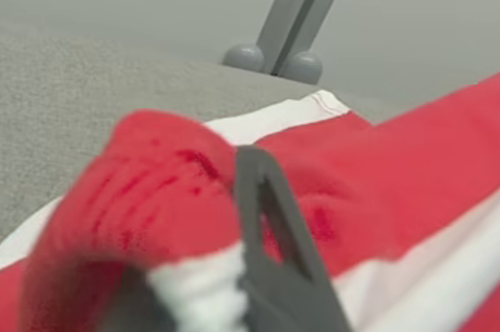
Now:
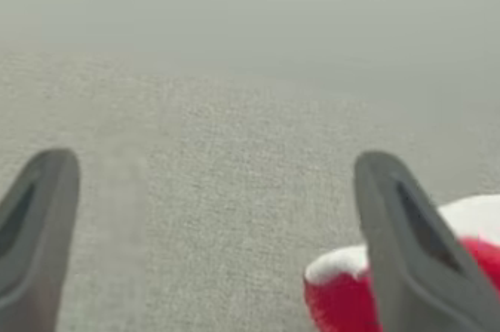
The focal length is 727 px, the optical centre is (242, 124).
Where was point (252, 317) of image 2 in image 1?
out of view
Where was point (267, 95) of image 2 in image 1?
out of view
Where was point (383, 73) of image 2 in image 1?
out of view
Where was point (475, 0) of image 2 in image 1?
out of view
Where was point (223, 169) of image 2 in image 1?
out of view
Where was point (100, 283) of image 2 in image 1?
out of view
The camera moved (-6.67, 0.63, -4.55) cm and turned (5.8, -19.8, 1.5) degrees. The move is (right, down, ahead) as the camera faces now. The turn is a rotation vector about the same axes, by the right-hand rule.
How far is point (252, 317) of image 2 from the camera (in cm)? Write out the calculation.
Same point in image 1: out of view, so can't triangulate
Depth by eye ~ 25.6 cm
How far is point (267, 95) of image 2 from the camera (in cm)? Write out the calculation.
Same point in image 1: out of view, so can't triangulate
Depth by eye ~ 41.8 cm
